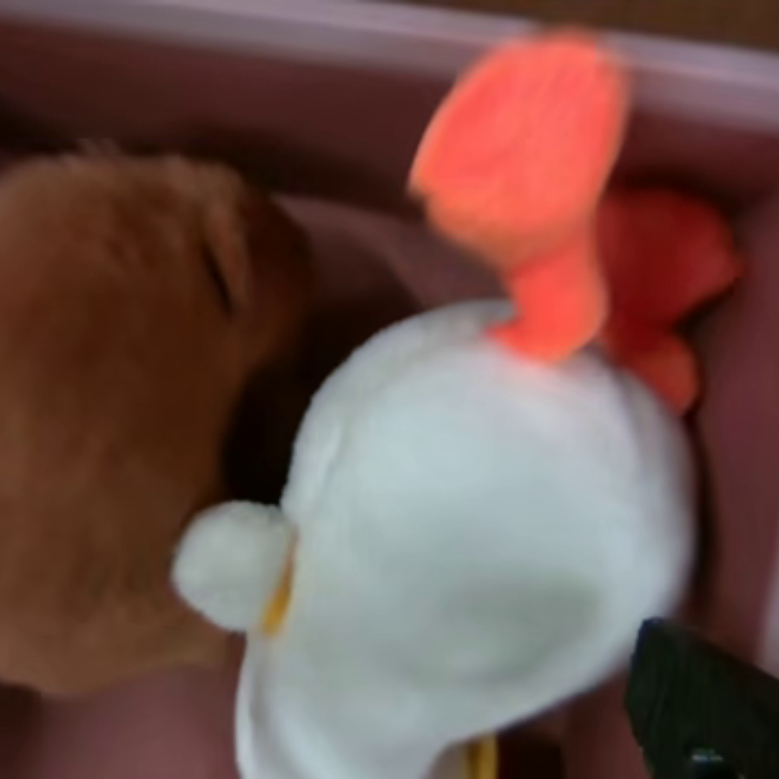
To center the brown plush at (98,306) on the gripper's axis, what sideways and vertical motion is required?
left: 0.034 m and up: 0.036 m
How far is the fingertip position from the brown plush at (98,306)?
around 0.061 m
